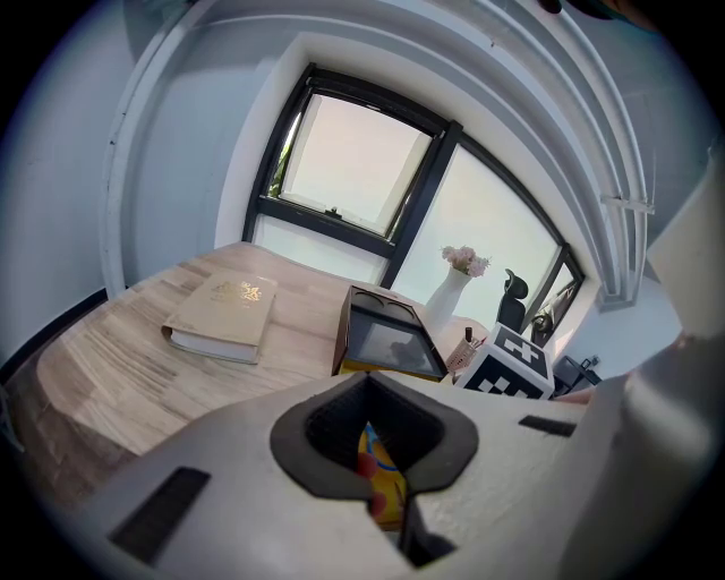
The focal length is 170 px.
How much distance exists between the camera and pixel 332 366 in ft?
0.979

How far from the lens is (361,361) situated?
0.848 feet

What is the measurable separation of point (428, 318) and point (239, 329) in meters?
0.516

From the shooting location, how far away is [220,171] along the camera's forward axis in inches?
20.16

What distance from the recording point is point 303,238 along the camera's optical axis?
98.3 cm

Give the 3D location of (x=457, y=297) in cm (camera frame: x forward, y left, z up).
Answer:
(51.4, -30.1, -2.5)

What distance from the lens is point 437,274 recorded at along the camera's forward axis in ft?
3.932

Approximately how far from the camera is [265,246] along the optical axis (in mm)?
990

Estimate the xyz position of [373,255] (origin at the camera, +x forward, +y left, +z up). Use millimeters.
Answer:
(1049, -59, 212)

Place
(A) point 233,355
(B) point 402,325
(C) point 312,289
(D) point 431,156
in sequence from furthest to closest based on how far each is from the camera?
(D) point 431,156
(C) point 312,289
(B) point 402,325
(A) point 233,355

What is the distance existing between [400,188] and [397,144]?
0.287 m

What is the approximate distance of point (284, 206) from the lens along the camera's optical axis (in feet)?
2.858

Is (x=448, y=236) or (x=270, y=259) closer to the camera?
(x=270, y=259)

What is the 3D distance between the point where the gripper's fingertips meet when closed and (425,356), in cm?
26.6

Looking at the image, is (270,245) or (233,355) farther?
(270,245)

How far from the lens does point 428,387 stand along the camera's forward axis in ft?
0.259

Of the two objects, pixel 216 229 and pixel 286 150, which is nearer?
pixel 216 229

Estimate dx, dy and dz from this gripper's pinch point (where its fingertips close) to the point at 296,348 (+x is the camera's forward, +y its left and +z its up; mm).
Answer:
(194, 136, -59)

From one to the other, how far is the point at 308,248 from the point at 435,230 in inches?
32.72

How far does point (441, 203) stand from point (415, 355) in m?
1.037

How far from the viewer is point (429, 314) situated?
21.40 inches

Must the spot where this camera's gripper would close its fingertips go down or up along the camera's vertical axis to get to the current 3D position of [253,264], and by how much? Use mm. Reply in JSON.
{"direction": "up", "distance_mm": 138}

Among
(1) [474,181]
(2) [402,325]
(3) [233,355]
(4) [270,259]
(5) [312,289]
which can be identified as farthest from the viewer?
(1) [474,181]

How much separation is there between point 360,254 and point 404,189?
527 mm

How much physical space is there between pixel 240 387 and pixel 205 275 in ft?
1.106

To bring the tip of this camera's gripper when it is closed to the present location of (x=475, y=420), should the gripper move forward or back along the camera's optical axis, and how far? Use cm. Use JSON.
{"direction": "back", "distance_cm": 6.2}

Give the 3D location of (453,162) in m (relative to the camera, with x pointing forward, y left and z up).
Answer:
(0.873, -0.574, 0.813)
